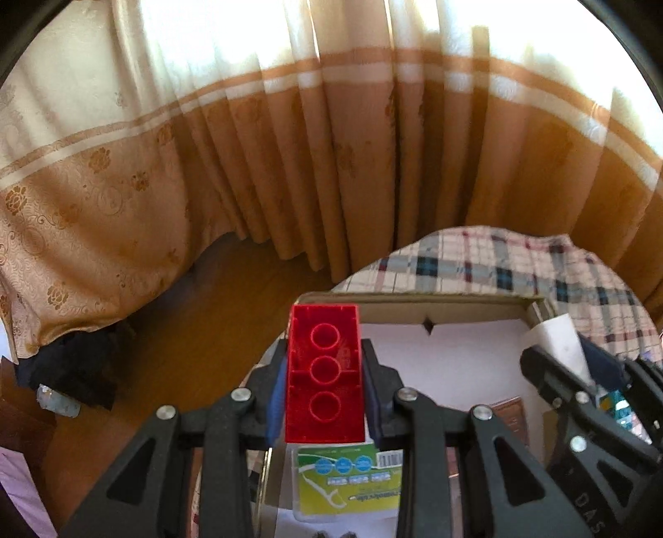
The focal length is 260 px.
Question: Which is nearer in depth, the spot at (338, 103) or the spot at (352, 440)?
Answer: The spot at (352, 440)

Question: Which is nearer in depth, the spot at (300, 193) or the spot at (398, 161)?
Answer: The spot at (398, 161)

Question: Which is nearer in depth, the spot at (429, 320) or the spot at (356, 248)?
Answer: The spot at (429, 320)

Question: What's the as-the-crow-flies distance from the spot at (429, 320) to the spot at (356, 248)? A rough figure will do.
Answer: ~54 cm

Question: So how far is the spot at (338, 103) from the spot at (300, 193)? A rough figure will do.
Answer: ~31 cm

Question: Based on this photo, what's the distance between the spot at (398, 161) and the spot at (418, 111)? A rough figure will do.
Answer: ~12 cm

